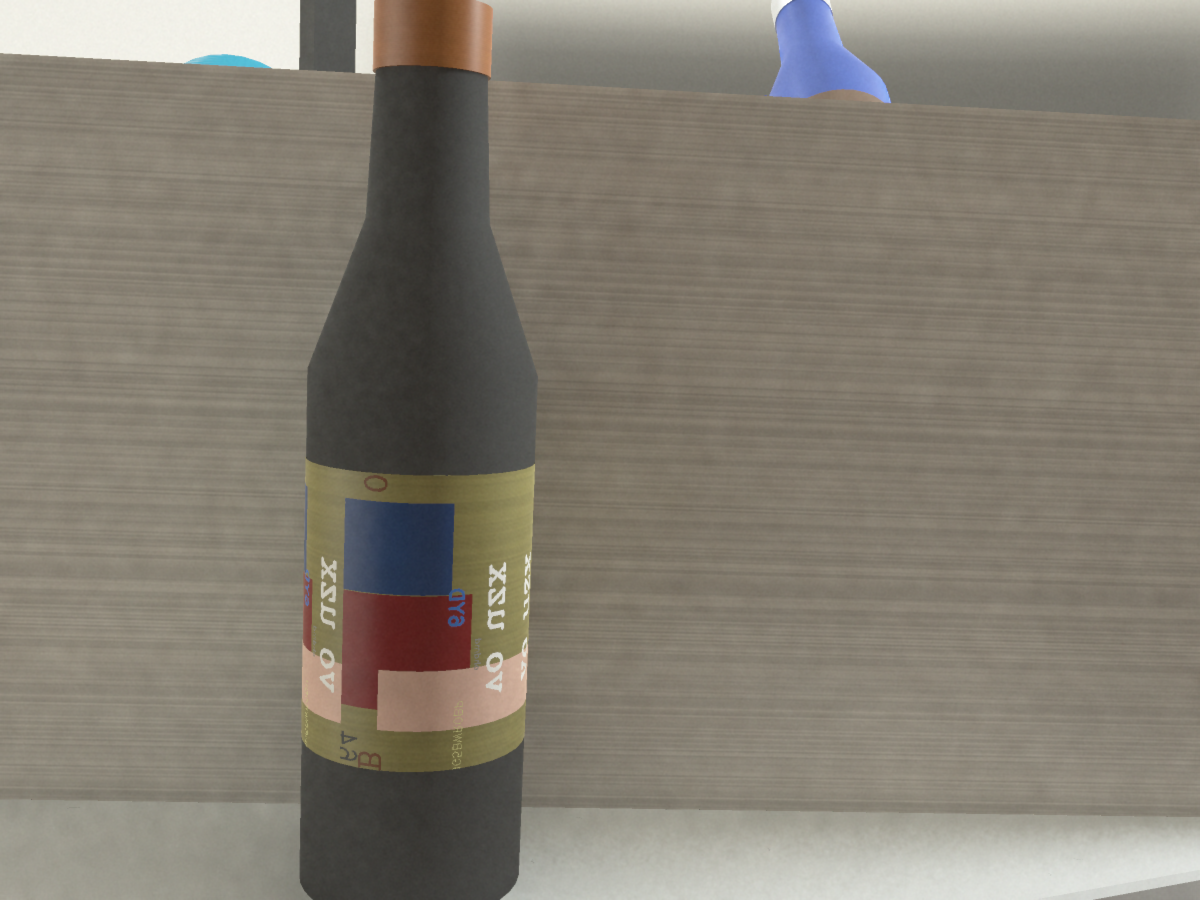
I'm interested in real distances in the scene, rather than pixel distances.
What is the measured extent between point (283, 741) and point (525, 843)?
8.1cm

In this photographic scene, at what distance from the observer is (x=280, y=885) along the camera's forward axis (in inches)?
13.71

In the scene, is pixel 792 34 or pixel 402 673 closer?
pixel 402 673

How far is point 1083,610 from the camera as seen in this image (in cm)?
41.1

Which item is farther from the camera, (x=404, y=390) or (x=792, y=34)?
(x=792, y=34)

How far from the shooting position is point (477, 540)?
1.063 ft

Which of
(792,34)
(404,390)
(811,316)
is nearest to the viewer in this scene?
(404,390)

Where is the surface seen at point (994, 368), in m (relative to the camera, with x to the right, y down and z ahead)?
(0.121, -0.025, 0.399)

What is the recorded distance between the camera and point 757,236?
0.389 meters

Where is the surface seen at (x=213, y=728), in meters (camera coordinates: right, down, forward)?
(-0.118, 0.085, 0.397)

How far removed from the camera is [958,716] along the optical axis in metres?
0.413

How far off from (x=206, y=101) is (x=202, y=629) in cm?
15.5

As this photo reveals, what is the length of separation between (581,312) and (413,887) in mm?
168

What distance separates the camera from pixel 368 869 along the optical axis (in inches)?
12.99

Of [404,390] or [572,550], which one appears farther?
[572,550]

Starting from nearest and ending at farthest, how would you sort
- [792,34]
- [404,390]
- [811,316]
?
1. [404,390]
2. [811,316]
3. [792,34]

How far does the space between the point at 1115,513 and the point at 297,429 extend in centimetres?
25.3

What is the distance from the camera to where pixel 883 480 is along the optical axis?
0.401 meters

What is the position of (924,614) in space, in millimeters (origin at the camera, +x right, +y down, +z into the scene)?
(102, 51, 408)

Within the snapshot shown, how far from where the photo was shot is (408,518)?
0.318m

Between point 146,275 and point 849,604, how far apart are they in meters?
0.233

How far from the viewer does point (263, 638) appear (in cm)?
39.5

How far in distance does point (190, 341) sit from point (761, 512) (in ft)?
0.584
